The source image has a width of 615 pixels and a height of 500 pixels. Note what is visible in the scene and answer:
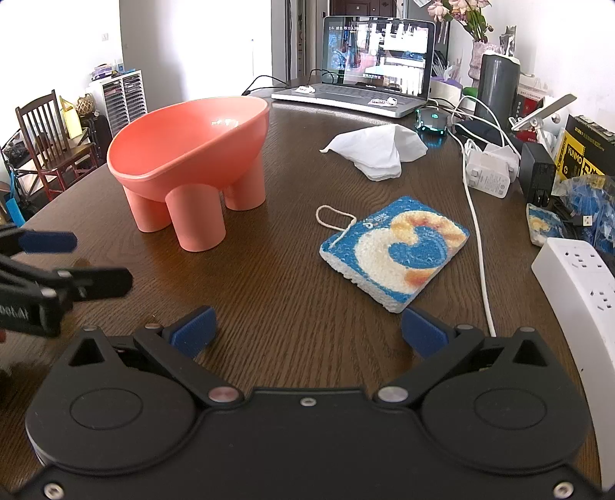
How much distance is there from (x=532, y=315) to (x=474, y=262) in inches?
2.40

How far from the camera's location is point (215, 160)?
6.46 inches

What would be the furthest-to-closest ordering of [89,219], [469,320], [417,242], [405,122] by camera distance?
[405,122], [89,219], [417,242], [469,320]

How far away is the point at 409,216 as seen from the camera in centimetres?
21.3

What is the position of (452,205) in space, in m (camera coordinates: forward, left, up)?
(0.248, -0.138, 0.035)

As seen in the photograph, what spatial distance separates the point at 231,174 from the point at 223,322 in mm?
96

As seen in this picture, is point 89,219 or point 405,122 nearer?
point 89,219

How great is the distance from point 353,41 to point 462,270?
28.23 inches

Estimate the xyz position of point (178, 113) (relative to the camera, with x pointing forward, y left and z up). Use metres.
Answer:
(0.234, 0.123, 0.122)

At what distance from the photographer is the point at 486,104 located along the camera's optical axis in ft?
1.398

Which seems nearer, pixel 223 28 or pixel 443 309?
pixel 443 309

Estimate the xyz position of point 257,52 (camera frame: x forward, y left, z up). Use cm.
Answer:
(277.4, 58.2, 219.9)

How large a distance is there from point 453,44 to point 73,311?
3.525 m

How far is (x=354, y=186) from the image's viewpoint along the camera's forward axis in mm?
272

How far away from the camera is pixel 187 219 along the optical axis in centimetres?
18.1

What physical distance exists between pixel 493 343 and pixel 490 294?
11.0cm

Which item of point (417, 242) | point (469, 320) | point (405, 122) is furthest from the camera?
point (405, 122)

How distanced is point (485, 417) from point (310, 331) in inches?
4.44

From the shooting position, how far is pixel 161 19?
8.229 feet

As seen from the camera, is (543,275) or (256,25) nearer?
(543,275)

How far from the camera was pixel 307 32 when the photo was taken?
352.2 centimetres

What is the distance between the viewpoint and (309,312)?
0.158m

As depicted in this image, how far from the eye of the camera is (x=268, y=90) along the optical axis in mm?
764
